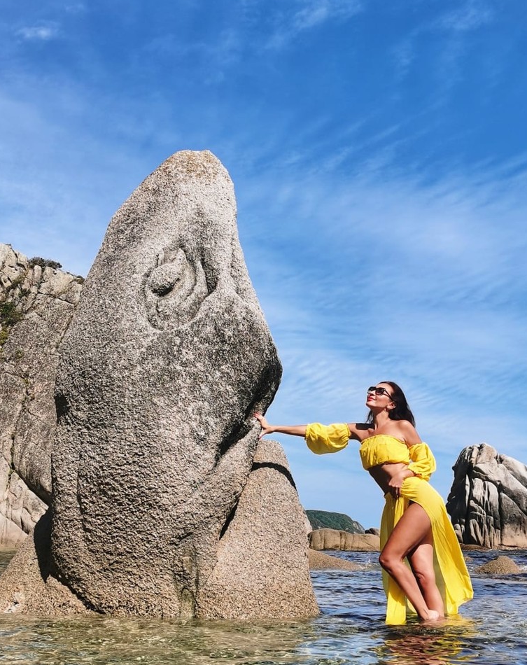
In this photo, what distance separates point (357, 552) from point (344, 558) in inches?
146

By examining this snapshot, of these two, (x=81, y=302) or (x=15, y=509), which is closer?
(x=81, y=302)

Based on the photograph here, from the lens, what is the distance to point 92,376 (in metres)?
7.94

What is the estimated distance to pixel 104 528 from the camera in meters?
7.84

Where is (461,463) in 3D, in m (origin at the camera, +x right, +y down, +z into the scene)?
(9.32, 6.18, 36.46)

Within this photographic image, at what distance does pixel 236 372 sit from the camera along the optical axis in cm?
812

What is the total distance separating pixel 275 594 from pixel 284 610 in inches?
7.2

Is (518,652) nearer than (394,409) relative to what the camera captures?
Yes

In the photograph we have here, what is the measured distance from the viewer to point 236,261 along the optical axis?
883 centimetres

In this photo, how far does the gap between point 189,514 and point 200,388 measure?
4.14 ft

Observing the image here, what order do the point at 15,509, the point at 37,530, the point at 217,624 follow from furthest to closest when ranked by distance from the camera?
the point at 15,509 > the point at 37,530 > the point at 217,624

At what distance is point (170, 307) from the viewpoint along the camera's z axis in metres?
8.20

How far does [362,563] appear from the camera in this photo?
20214 mm

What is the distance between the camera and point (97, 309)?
8.31 meters

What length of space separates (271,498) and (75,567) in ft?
7.10

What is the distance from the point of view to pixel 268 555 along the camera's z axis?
8211mm

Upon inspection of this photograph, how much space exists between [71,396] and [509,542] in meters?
30.0

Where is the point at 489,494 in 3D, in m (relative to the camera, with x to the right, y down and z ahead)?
(10.06, 7.21, 34.50)

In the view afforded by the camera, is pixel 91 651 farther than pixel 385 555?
No

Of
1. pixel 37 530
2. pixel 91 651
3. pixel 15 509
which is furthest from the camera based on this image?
pixel 15 509

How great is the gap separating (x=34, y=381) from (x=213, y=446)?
23830 mm

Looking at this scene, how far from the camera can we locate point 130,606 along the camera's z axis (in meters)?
7.86

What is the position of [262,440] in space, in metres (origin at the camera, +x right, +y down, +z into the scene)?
(-0.02, 1.26, 9.01)
